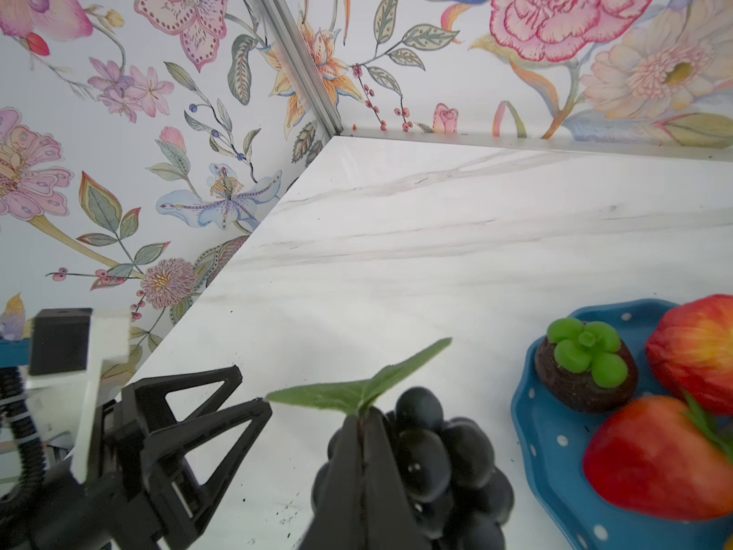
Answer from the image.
the spot at (109, 113)/the spot at (670, 359) farther from lens - the spot at (109, 113)
estimated depth of the spot at (115, 263) - 0.466 m
camera-nearest of the spot at (138, 530) and the spot at (355, 225) - the spot at (138, 530)
direct distance the spot at (109, 113)–the spot at (138, 530) - 0.466 m
the spot at (214, 351) depth value - 0.443 m
